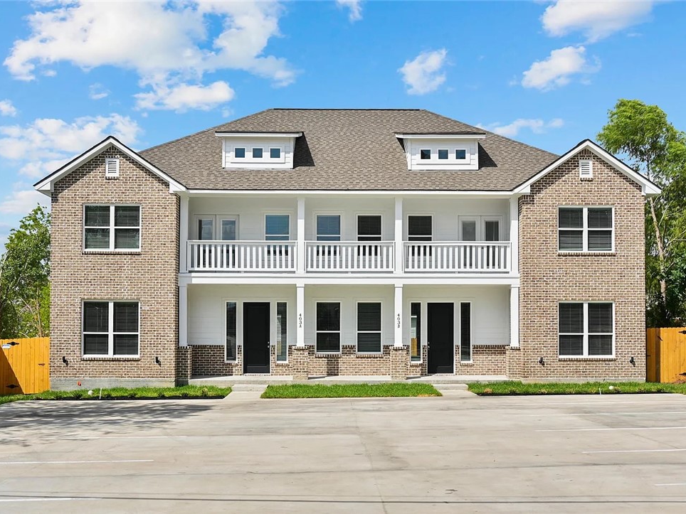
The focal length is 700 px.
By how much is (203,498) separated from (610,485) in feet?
17.8

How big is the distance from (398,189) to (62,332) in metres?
11.6

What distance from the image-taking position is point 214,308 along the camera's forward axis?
79.5 feet

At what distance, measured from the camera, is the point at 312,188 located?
2314 centimetres

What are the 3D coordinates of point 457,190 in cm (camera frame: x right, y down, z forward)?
(376, -217, 2301)

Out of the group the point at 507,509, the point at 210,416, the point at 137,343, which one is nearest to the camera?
the point at 507,509

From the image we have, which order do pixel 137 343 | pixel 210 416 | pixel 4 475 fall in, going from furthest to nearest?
pixel 137 343 > pixel 210 416 > pixel 4 475

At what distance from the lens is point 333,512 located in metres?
8.33

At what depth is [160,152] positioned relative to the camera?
25.6 meters

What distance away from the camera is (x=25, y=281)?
42.6 meters

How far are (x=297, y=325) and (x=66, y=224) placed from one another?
8012 millimetres

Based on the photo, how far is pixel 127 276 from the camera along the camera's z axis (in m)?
22.3

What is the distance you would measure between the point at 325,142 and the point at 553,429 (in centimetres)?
1528

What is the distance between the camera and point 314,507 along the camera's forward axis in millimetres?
8519

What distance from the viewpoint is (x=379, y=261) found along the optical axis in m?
23.3

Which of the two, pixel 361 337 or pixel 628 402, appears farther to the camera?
pixel 361 337

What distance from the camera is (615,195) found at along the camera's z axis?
22775 mm

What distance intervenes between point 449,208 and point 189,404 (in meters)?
11.1

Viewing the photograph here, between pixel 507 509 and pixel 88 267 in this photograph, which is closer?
pixel 507 509

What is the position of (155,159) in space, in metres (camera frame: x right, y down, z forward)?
(-6.65, -3.46, 25.07)

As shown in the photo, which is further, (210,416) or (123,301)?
(123,301)

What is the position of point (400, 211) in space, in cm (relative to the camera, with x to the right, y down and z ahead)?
(191, -150, 2322)

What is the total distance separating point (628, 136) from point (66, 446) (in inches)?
1253
